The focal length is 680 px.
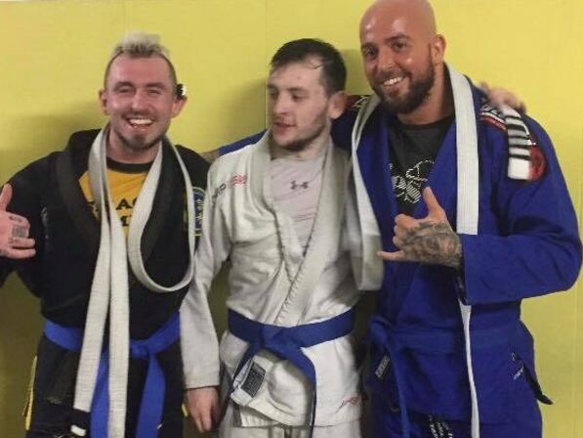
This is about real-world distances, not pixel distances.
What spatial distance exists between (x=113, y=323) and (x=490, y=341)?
0.90m

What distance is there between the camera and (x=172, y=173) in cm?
177

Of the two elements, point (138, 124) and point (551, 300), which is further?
point (551, 300)

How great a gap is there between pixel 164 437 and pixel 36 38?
1.22m

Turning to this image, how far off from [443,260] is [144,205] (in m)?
0.73

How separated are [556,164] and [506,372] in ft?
1.66

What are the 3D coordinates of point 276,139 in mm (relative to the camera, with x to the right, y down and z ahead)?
(-37, -202, 1740)

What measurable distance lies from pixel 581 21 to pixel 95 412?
65.6 inches

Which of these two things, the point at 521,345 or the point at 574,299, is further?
the point at 574,299

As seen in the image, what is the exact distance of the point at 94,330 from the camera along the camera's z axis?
1657 millimetres

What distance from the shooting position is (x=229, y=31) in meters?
2.01

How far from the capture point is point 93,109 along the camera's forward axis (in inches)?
81.2

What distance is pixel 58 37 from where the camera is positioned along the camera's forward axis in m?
2.04

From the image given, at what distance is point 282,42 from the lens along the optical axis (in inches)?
78.4

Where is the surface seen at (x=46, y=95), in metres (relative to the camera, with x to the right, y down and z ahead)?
(-0.74, -0.37, 2.07)

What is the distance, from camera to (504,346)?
163 centimetres

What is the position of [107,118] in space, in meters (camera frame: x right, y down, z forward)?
(-0.55, -0.30, 2.05)

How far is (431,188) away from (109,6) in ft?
3.61

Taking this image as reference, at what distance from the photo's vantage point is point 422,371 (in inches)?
64.6

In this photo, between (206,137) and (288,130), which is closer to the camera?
(288,130)

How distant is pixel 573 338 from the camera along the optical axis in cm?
200
